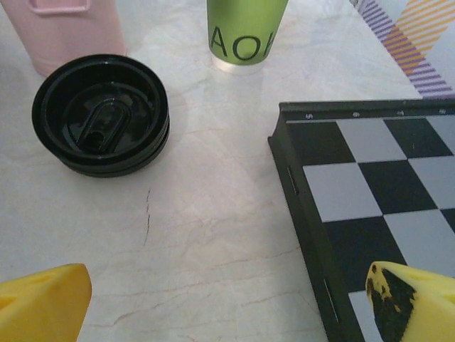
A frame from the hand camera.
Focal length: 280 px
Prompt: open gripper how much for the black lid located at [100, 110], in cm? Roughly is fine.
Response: 9 cm

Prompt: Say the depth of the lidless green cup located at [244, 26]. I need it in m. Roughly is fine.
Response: 0.25 m

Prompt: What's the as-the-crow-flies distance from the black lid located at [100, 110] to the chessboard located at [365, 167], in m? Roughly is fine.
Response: 0.20 m

